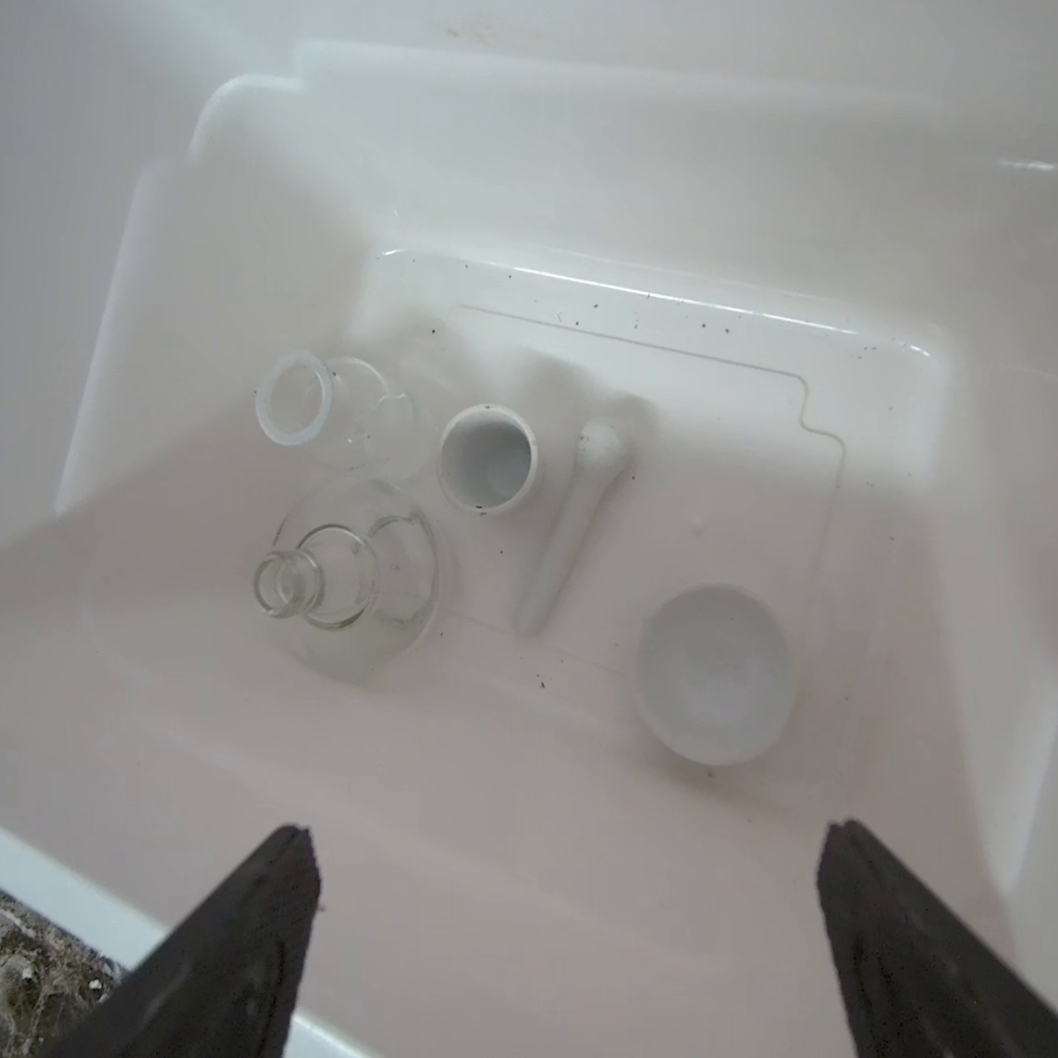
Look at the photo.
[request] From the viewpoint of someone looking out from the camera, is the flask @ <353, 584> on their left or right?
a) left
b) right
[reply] a)
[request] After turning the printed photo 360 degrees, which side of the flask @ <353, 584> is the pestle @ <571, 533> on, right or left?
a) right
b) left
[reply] a)
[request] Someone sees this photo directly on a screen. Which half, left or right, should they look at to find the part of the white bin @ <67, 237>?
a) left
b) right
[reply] a)
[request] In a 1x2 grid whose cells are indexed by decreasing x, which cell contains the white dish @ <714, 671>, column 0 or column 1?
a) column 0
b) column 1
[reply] a)
